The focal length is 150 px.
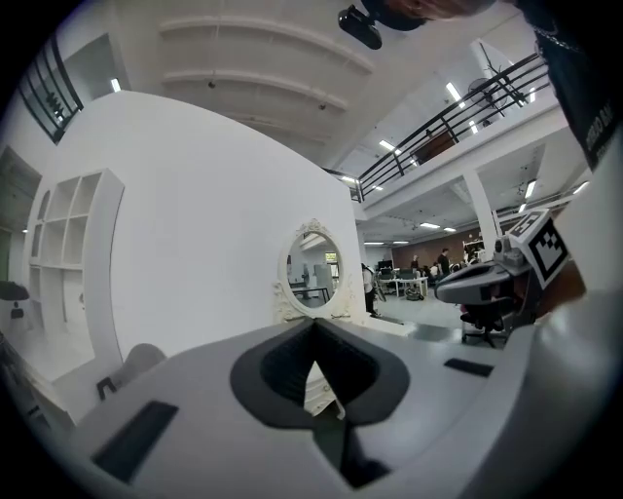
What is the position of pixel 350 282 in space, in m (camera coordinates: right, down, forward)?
(0.331, 0.279, 1.159)

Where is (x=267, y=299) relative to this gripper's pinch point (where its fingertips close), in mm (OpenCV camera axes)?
(-290, 286, 805)

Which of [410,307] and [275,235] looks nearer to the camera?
[275,235]

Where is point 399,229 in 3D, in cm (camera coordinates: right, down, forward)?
(321.0, -66.3, 480.7)

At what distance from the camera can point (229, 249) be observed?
87.2cm

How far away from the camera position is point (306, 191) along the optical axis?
118.1cm

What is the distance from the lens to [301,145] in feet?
15.62

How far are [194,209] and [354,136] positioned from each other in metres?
5.21

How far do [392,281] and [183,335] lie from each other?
682.8 centimetres

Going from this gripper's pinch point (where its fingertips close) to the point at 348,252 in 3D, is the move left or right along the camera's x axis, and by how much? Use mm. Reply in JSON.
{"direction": "right", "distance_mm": 320}

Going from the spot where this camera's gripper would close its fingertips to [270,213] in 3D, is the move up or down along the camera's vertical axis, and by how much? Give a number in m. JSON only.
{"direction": "up", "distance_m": 0.298}

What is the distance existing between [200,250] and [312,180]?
103.6 cm

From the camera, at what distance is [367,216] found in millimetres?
3818

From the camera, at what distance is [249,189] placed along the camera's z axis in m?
0.99

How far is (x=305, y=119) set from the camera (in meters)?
3.75

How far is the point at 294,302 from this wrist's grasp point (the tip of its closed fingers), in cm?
90.2

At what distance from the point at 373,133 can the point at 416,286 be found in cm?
607.7

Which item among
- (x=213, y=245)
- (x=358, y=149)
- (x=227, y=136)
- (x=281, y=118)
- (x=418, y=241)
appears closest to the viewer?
(x=213, y=245)

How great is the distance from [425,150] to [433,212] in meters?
2.25

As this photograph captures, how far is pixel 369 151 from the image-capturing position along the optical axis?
506.6 cm

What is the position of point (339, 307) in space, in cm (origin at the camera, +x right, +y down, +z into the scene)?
(22.3, 45.9, 107.7)

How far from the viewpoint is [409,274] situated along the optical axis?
5.42 metres

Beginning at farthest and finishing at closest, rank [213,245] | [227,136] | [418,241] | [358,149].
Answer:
1. [418,241]
2. [358,149]
3. [227,136]
4. [213,245]

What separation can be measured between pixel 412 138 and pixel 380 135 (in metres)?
2.63

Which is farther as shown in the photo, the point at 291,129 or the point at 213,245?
the point at 291,129

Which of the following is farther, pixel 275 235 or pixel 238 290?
pixel 275 235

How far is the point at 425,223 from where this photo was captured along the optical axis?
4.20 metres
